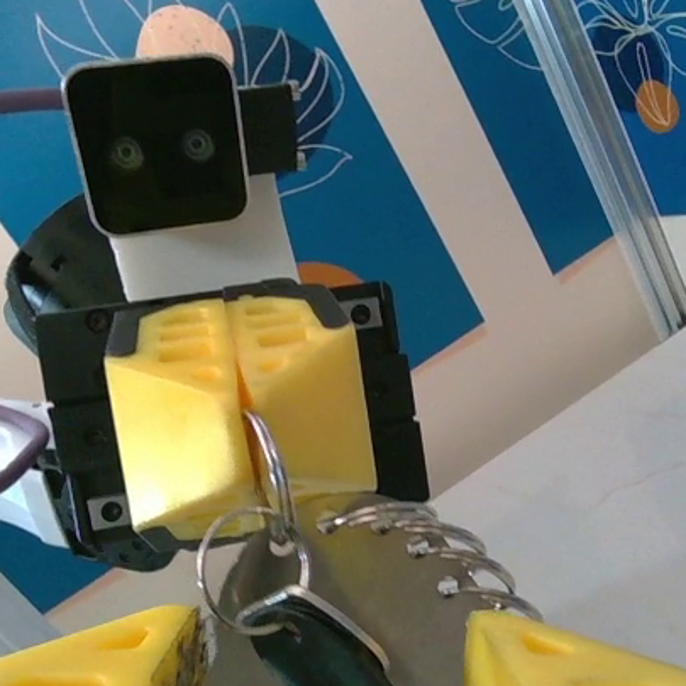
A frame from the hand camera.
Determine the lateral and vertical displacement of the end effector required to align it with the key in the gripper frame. Left 0.0 cm / down 1.2 cm
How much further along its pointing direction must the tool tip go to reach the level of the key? 0.6 cm
